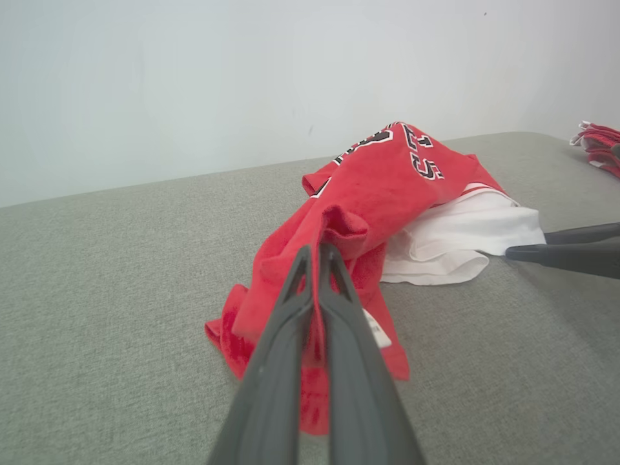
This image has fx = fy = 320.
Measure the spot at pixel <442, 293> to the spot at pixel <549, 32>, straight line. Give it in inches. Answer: 32.2 in
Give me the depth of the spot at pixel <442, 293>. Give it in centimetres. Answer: 22.9 cm
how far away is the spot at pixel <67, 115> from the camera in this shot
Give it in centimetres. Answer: 46.8 cm
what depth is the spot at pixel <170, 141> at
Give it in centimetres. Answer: 53.8 cm
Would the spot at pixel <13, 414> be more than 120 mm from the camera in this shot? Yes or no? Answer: yes
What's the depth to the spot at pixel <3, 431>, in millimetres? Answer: 149 mm
